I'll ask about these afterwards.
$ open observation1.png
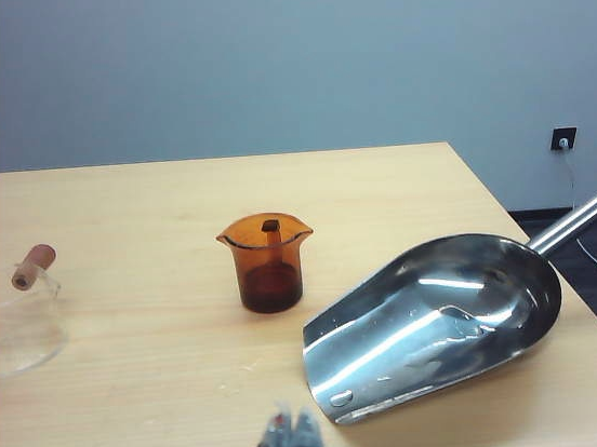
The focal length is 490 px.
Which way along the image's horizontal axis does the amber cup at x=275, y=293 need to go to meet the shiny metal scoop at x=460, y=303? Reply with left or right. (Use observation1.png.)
right
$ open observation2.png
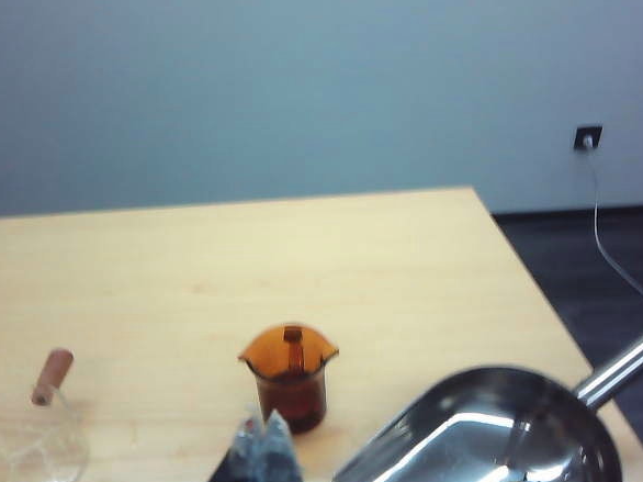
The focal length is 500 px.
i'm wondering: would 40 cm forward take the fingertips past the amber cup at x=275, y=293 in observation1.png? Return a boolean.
true
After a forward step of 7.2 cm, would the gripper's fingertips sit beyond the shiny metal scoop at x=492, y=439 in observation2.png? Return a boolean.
false
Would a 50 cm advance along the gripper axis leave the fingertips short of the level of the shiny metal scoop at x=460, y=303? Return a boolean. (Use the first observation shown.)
false
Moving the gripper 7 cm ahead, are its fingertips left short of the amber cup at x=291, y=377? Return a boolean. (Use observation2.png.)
true
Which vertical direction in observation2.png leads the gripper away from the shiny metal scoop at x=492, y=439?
up
